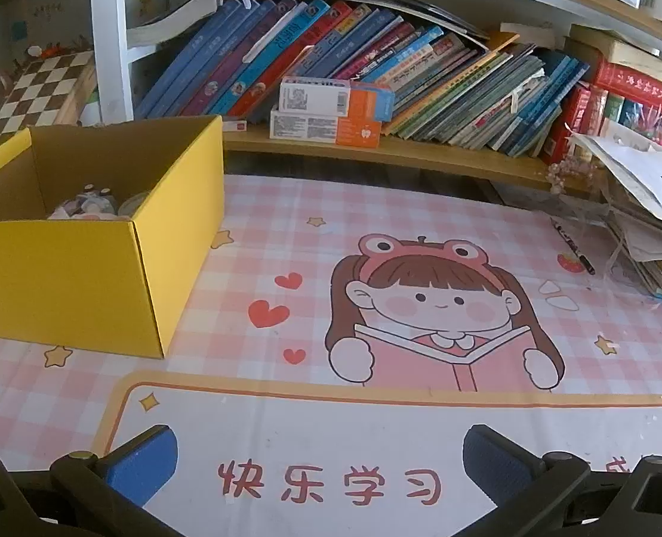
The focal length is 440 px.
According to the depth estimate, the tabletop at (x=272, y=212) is 49.2 centimeters from the camera.
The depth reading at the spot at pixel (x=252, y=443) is 25.9 centimeters.
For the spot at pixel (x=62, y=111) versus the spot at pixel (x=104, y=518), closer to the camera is the spot at pixel (x=104, y=518).
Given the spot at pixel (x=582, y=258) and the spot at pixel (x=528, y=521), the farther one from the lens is the spot at pixel (x=582, y=258).
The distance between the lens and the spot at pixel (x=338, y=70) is 56.8 centimeters.
